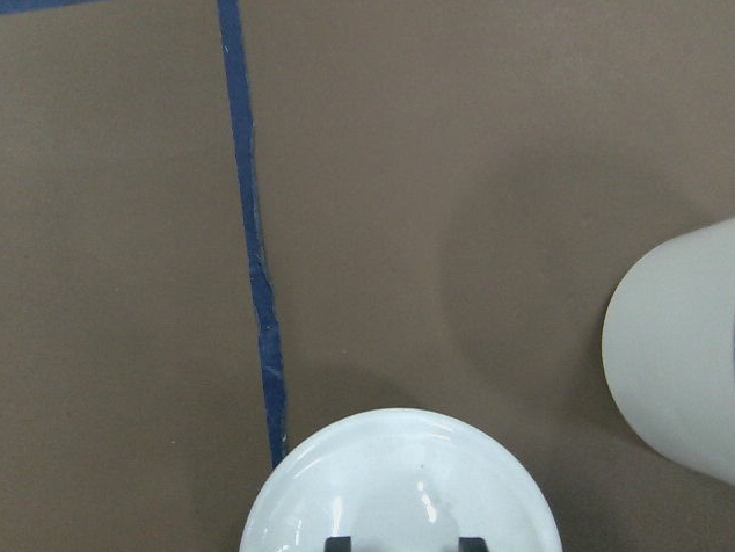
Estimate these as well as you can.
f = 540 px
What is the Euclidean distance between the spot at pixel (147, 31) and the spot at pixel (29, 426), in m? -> around 0.180 metres
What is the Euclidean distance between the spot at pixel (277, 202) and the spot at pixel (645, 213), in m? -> around 0.159 metres
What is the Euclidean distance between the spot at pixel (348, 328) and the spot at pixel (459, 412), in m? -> around 0.058 metres
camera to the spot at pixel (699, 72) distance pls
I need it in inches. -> around 9.4 inches
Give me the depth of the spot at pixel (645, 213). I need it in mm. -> around 233 millimetres
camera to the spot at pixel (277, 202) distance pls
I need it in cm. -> around 23.5 centimetres
